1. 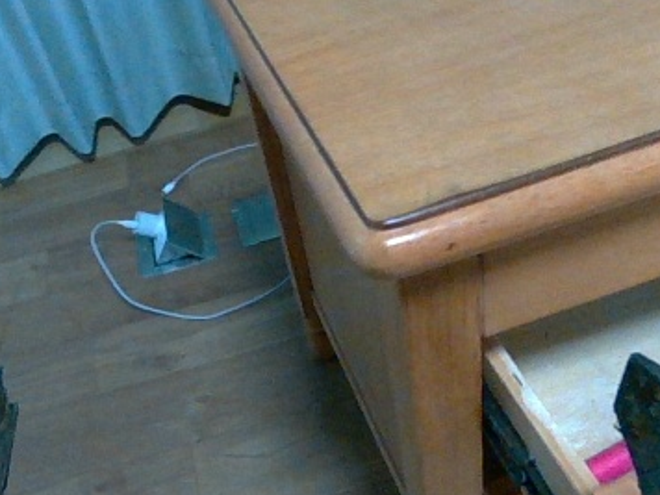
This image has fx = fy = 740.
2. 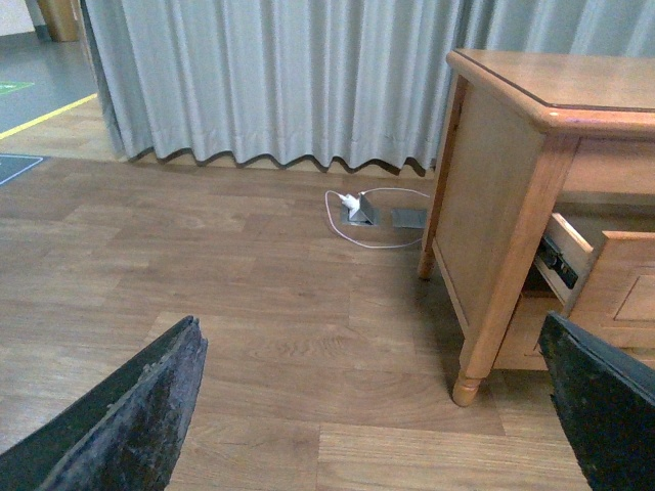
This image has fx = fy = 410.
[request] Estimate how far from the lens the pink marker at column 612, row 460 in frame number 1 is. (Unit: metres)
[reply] 0.428 metres
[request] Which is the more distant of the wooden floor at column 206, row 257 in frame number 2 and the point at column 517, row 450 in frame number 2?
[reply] the wooden floor at column 206, row 257 in frame number 2
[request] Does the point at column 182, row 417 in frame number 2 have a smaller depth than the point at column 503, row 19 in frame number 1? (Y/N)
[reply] Y
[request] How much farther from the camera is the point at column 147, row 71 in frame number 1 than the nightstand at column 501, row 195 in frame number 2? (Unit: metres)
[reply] 0.843 metres
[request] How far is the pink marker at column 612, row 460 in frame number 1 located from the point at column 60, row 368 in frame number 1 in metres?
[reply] 0.786 metres
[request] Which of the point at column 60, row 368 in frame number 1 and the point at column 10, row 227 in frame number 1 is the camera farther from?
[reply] the point at column 10, row 227 in frame number 1
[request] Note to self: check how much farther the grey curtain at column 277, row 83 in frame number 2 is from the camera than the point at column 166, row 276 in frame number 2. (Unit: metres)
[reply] 0.420 metres
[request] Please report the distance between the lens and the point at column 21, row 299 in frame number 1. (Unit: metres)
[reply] 1.130 metres
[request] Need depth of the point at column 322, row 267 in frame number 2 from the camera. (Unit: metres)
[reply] 1.078 metres
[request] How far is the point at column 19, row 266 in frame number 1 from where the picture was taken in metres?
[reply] 1.196 metres
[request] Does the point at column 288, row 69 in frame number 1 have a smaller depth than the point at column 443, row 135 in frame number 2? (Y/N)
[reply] Y
